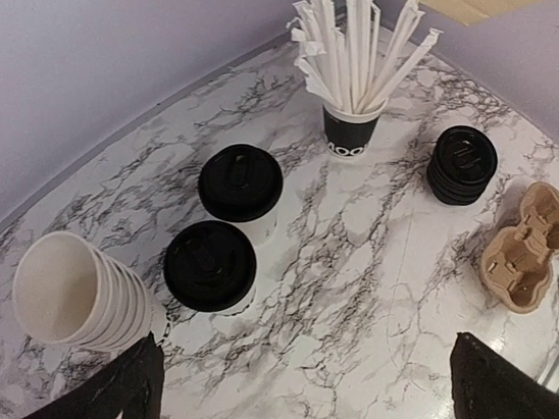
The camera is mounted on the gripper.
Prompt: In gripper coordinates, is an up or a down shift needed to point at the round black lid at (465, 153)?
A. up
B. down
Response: B

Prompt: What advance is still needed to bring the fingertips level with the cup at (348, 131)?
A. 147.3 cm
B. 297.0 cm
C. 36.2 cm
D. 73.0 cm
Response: C

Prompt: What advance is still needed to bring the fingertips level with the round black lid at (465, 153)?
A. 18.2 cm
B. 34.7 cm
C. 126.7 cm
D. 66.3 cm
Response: B

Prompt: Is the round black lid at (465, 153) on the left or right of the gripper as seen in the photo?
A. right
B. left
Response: A

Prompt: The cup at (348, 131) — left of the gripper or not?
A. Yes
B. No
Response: B

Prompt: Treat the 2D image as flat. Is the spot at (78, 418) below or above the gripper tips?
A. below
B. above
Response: A

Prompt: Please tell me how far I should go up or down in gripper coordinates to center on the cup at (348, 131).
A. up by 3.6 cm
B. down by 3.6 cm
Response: B

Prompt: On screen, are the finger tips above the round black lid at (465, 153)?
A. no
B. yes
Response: A

